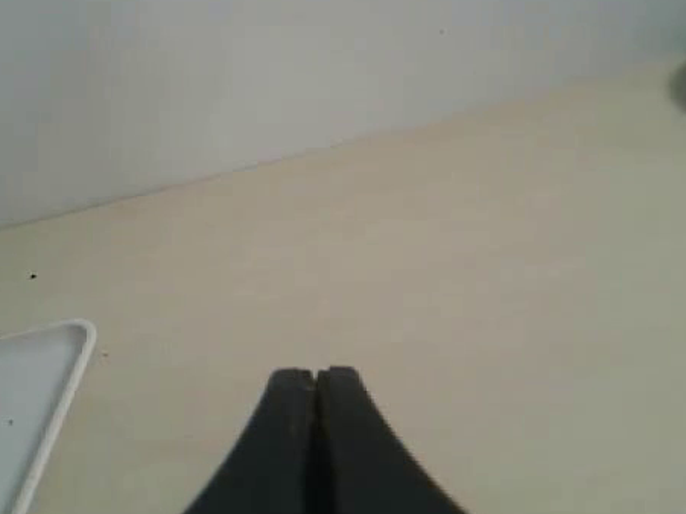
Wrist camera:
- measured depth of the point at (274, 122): 0.656 m
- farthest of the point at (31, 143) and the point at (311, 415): the point at (31, 143)
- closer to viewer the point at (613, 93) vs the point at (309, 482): the point at (309, 482)
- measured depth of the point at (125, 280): 0.562 m
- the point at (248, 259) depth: 0.548 m
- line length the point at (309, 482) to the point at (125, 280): 0.497 m
